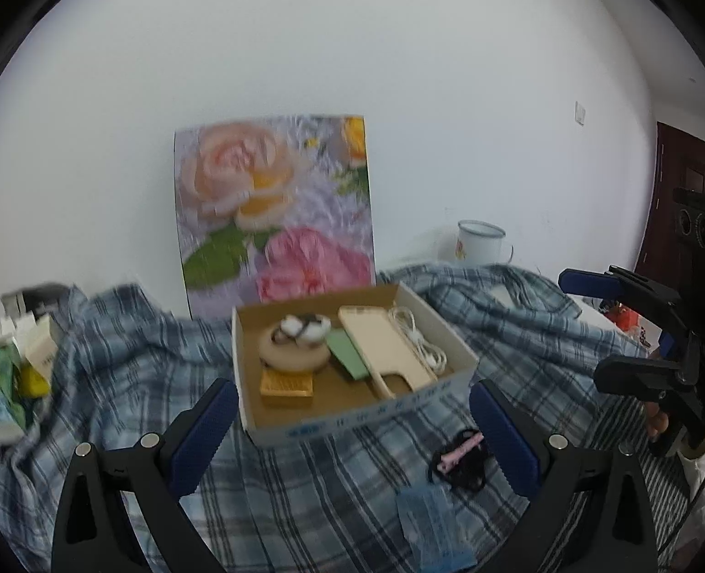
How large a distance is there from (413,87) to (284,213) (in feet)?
1.227

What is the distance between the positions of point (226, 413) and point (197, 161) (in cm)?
38.1

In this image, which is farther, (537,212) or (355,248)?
(537,212)

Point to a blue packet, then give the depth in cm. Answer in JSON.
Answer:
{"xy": [434, 534], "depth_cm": 12.4}

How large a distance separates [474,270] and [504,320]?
0.149 m

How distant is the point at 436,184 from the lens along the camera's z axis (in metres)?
0.574

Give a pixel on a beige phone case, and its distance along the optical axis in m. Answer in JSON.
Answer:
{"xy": [382, 343], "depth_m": 0.328}

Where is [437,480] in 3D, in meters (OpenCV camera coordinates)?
(0.073, 0.163, 0.189)

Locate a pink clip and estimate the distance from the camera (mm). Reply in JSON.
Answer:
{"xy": [459, 452], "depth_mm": 193}

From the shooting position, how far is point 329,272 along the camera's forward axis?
432 millimetres

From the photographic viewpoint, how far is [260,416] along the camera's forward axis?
242 mm

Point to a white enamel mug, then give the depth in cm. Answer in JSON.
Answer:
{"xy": [480, 242], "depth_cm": 51.4}

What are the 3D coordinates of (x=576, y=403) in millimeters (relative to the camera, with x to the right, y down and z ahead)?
(272, 138, 237)

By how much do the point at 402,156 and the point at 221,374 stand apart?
1.628ft

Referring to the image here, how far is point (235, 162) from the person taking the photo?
0.355 meters

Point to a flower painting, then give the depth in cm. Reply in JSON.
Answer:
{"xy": [272, 219], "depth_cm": 38.9}

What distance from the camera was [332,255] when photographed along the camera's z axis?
1.406 feet

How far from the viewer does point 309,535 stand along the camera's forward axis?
146mm

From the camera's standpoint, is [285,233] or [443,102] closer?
[285,233]

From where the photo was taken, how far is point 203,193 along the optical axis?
34.8cm

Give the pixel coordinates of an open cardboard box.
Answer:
(339, 406)

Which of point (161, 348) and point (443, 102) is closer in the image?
point (161, 348)

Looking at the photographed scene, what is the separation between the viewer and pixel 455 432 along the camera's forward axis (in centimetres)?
23.3
